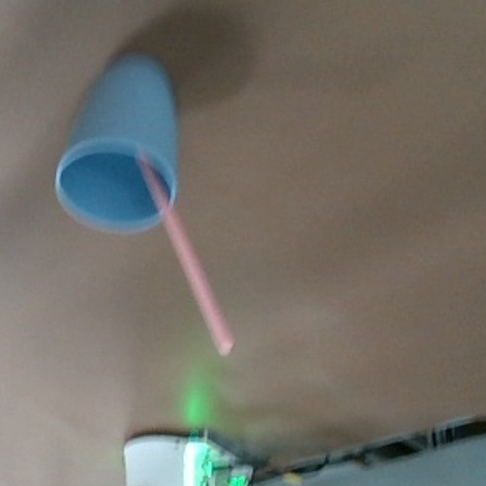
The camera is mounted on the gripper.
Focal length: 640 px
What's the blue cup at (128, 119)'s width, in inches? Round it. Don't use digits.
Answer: Three inches
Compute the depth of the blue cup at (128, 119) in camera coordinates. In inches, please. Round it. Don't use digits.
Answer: Sixteen inches
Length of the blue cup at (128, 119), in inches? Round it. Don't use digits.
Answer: Five inches
